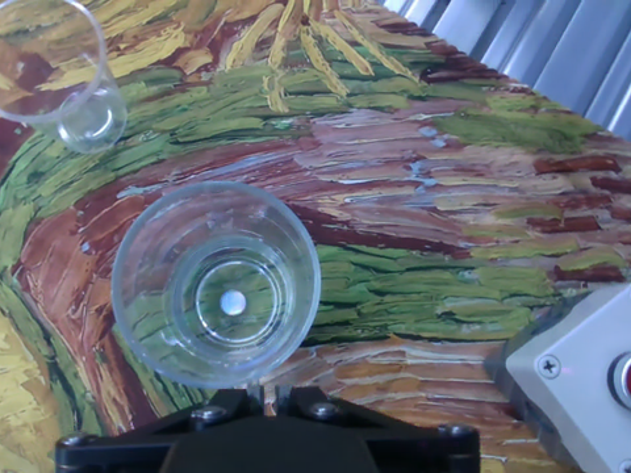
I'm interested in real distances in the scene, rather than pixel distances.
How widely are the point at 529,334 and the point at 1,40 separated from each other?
357 millimetres

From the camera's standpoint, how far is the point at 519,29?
0.431 metres

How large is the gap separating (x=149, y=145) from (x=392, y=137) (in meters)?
0.166

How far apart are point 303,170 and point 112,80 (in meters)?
0.134

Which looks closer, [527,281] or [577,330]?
[577,330]

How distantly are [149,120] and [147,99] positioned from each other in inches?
0.61

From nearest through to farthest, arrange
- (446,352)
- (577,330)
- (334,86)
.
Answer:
(577,330)
(446,352)
(334,86)

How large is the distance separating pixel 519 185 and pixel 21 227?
0.332 metres

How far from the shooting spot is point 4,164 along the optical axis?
391mm

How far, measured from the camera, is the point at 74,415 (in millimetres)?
363

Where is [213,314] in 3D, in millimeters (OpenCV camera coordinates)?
(-64, 49, 368)

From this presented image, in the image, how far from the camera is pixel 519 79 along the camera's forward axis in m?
0.424

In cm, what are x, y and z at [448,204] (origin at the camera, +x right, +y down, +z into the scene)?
(8.8, -2.1, 40.2)

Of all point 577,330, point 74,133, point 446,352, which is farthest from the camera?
point 446,352

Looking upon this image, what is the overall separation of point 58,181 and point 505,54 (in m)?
0.321

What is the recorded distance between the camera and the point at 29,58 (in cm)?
40.4

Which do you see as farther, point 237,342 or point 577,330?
point 237,342

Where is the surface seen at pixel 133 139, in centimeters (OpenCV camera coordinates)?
(-12.5, -6.6, 40.0)

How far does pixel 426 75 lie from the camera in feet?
1.374

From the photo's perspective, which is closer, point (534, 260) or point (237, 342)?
point (237, 342)

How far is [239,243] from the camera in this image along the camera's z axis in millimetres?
356

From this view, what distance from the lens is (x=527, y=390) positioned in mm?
330

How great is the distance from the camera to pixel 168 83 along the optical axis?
16.11 inches
